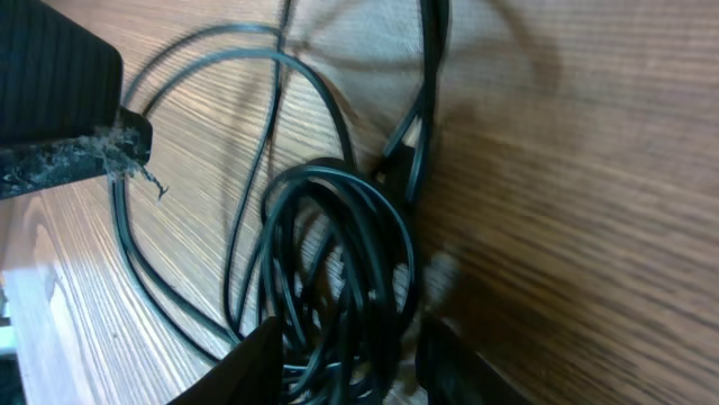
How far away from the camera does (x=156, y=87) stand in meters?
0.259

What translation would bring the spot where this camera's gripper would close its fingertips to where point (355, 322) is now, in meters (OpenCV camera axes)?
(0.000, 0.000, 0.011)

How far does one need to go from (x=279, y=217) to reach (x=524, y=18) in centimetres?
10.1

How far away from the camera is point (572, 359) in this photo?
0.288ft

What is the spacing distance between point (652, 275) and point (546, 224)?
2.4 cm

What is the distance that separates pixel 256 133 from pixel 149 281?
0.139 meters

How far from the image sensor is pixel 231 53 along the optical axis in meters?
0.199

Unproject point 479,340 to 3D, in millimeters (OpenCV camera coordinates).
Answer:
(35, 39, 102)

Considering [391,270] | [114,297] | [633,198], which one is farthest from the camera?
[114,297]

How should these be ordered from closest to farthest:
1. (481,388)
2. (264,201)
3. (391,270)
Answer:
(481,388), (391,270), (264,201)

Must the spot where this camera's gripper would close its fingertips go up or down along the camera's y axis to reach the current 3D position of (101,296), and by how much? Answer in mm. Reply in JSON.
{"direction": "down", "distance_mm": 43}

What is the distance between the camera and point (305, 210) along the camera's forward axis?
5.75 inches

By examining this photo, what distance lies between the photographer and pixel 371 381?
10.7cm

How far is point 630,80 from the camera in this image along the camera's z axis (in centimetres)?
8.5

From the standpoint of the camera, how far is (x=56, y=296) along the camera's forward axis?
383 mm

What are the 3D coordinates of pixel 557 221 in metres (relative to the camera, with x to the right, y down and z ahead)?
(0.051, 0.005, 0.092)

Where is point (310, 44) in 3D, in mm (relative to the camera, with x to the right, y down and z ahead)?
(-20, -68, 158)

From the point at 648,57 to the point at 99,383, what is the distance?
0.378 m

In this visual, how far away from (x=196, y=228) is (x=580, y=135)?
0.623ft

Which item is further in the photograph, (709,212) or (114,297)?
(114,297)

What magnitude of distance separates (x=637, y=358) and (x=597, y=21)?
0.080 meters

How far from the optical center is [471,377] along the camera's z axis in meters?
0.064

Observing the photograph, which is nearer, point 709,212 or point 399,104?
point 709,212

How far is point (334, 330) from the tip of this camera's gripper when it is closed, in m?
0.019

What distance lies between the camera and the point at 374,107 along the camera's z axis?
0.133 meters

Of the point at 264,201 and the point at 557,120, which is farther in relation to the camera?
the point at 264,201

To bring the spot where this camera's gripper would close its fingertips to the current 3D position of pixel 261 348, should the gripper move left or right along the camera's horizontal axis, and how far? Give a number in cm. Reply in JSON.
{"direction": "left", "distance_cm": 1.9}
